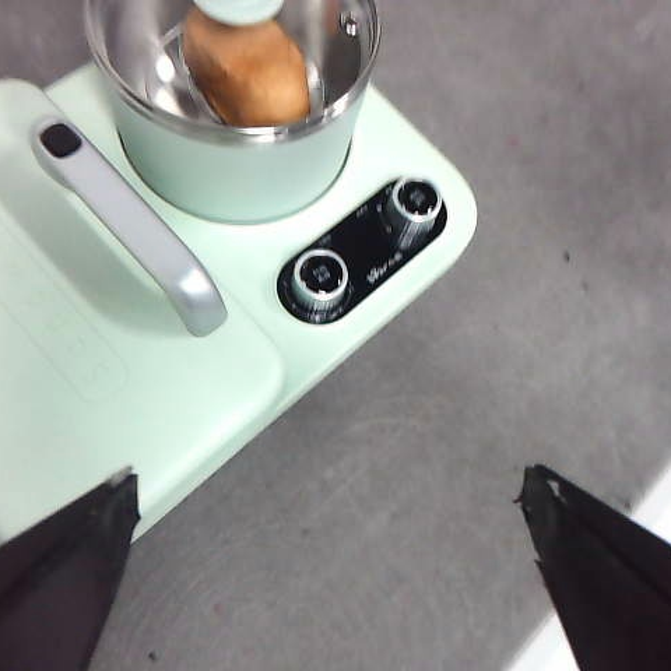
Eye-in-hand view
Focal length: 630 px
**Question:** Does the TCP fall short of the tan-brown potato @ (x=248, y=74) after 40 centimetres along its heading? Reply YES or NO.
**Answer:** NO

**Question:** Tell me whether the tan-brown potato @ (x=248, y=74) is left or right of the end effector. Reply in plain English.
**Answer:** Relative to the end effector, the tan-brown potato @ (x=248, y=74) falls on the left.

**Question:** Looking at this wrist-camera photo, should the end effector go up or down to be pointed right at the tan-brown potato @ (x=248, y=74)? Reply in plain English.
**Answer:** Per the wrist feed, pointing the jaws at the tan-brown potato @ (x=248, y=74) needs a move up.

